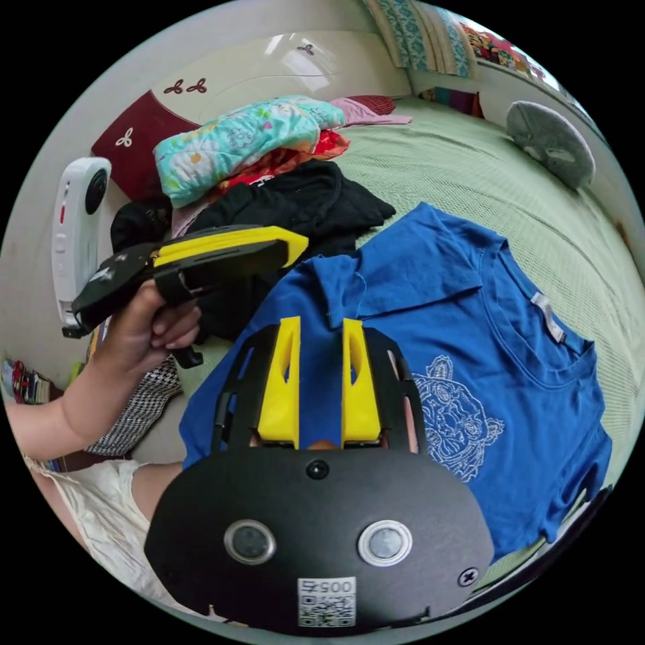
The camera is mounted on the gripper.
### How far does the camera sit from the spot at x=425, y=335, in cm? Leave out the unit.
16.4

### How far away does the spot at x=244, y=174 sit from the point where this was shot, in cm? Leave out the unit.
35.2

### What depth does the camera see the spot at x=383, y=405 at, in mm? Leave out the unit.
68

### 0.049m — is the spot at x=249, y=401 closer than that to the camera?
no

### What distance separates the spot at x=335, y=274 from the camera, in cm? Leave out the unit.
18.7

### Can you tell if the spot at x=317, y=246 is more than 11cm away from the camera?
yes

